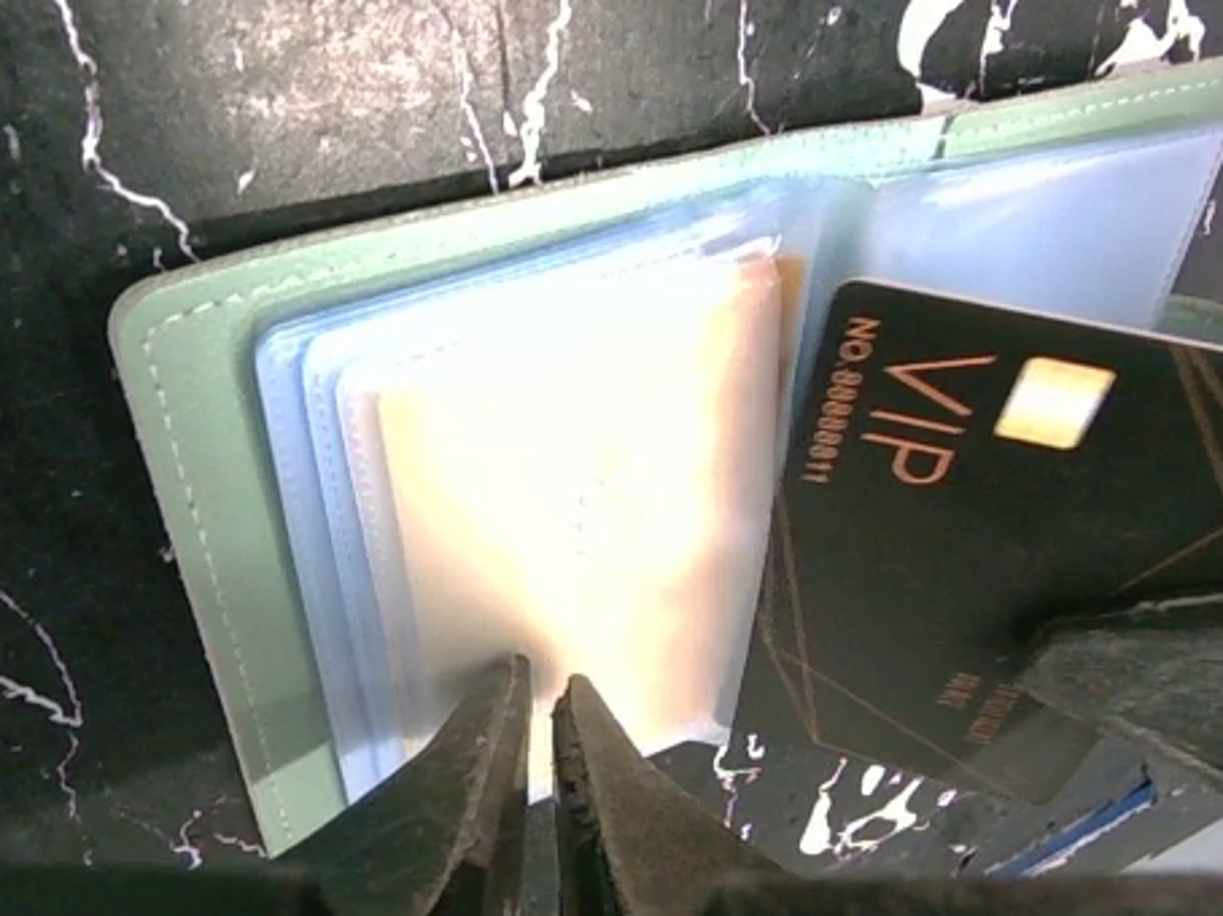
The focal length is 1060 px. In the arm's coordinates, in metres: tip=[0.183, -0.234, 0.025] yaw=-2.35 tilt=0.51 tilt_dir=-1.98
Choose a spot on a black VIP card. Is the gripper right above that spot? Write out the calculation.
Black VIP card: pixel (995, 467)
Where the gripper would land: (533, 683)
Offset right in the image ≈ 0.050 m
Offset up in the image ≈ 0.036 m
Image right, in the arm's axes = (cos(yaw), sin(yaw)) = (cos(-2.35), sin(-2.35)) = (-0.703, -0.711)
Image up, in the arm's axes = (-sin(yaw), cos(yaw)) = (0.711, -0.703)
Move = offset right × image right + offset up × image up = 0.050 × (-0.703, -0.711) + 0.036 × (0.711, -0.703) = (-0.010, -0.061) m
New position = tip + move = (0.183, -0.234) + (-0.010, -0.061) = (0.173, -0.295) m
Distance to move = √((-0.010)² + (-0.061)²) = 0.062 m
Lined up (within 0.02 m)? 0.062 ≥ 0.02, so no
